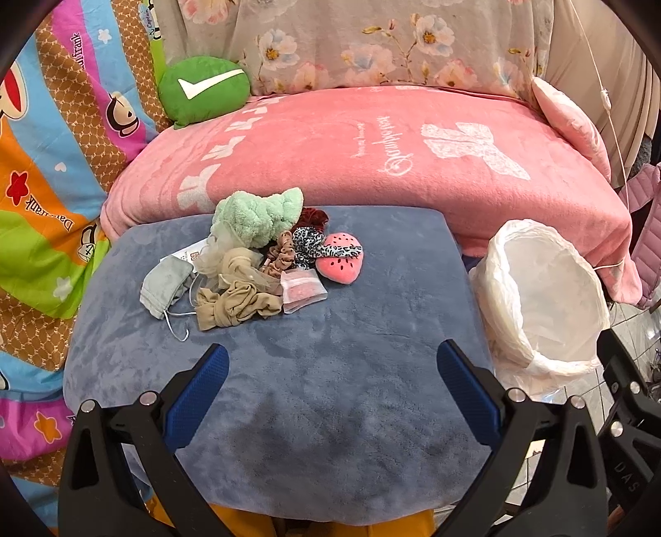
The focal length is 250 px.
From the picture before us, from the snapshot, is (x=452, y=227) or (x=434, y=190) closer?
(x=434, y=190)

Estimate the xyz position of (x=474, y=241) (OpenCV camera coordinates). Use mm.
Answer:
(317, -60, 499)

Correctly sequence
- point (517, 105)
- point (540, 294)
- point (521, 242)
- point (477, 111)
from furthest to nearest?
point (517, 105) → point (477, 111) → point (540, 294) → point (521, 242)

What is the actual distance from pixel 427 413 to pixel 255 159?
496mm

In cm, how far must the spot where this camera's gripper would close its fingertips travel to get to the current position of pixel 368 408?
14.7

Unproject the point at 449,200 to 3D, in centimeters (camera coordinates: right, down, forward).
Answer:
(20.7, -11.8, 40.0)

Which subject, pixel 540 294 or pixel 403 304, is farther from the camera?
pixel 540 294

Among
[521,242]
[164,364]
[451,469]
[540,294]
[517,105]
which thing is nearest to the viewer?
[451,469]

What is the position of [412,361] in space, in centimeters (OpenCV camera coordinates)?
(8.9, 10.0, 25.2)

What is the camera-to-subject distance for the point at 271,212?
308mm

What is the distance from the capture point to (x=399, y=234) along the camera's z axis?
37.2 cm

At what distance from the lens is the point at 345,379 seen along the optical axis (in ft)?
0.810

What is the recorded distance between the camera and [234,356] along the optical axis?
270 millimetres

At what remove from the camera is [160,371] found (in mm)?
258

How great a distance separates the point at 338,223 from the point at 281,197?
0.337 ft

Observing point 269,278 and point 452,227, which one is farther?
point 452,227

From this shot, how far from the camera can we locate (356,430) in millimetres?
212

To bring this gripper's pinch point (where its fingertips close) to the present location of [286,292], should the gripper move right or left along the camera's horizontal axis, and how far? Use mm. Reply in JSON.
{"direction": "left", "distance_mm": 51}

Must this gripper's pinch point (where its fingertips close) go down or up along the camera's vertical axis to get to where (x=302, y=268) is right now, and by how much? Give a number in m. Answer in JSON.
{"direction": "up", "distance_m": 0.035}

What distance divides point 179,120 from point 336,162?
0.712 m

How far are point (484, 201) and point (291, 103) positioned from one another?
64.7 centimetres

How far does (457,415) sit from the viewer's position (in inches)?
8.15

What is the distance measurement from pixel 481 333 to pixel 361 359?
0.497 feet

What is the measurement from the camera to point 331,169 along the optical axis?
41.1 cm

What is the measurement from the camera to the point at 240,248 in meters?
0.293

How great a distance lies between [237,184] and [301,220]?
0.561 ft

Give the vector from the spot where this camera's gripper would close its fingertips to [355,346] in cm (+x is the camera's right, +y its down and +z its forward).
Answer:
(2.7, 5.1, 14.0)
